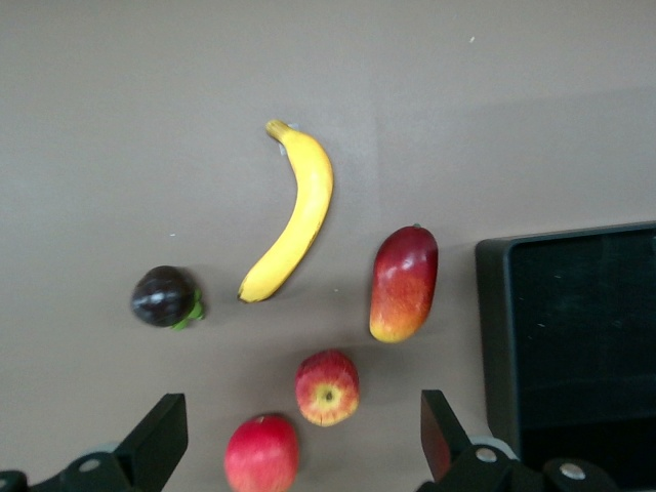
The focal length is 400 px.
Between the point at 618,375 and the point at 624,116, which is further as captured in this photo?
the point at 618,375

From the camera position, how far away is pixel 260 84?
41.1 centimetres

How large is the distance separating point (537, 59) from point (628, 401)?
0.390 metres

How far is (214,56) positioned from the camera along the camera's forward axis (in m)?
0.407

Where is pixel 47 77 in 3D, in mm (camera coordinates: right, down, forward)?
(-294, -180, 409)

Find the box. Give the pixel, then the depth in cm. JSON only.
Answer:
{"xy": [493, 337], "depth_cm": 39.5}

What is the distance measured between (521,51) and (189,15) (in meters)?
0.344

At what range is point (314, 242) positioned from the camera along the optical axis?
429 mm

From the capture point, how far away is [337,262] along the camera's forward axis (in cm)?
43.2

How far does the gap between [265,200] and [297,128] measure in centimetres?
8.2

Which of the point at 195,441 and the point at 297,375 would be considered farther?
the point at 195,441

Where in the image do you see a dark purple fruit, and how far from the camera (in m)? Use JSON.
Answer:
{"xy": [165, 296], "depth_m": 0.384}

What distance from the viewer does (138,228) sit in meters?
0.426

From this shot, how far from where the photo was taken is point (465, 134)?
0.417 meters

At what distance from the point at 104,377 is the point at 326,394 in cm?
25.9

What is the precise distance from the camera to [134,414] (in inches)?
17.69

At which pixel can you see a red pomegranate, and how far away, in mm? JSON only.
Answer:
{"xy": [261, 454], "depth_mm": 395}

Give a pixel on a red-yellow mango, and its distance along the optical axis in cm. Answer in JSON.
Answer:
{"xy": [404, 283], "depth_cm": 37.8}

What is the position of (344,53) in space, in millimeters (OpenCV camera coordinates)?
(14, -203, 407)

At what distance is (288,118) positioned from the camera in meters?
0.414

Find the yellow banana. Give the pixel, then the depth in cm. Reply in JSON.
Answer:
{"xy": [312, 208], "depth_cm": 39.0}
